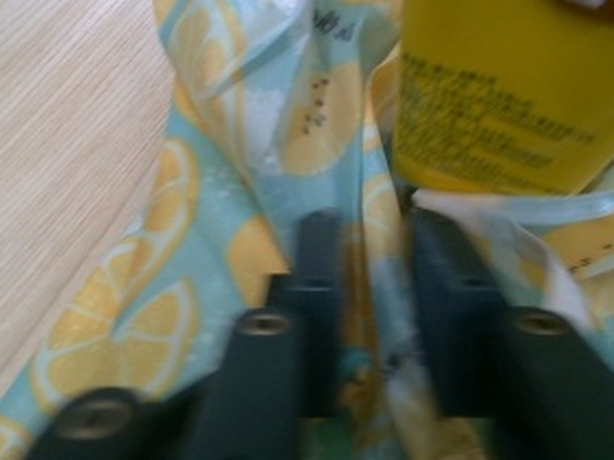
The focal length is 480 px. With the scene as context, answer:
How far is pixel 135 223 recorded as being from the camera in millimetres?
152

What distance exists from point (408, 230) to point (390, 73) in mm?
46

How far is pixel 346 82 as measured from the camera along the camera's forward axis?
0.379 ft

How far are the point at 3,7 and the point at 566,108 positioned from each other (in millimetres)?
210

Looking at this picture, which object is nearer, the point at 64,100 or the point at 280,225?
the point at 280,225

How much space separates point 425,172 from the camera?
93mm

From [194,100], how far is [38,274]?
77 mm

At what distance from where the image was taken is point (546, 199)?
0.09 meters

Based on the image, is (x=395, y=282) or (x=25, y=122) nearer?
(x=395, y=282)

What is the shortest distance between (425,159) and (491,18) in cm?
2.8

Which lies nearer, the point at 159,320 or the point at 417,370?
the point at 417,370

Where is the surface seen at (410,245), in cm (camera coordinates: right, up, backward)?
(2.2, -0.3, -9.8)

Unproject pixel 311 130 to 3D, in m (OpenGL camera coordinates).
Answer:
(0.001, 0.024, -0.115)

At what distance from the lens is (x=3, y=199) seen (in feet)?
0.53

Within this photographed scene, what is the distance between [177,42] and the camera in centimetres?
12.9

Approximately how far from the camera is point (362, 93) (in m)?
0.12

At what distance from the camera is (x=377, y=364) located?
3.70 inches

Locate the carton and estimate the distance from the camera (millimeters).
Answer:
[562,58], 68 millimeters
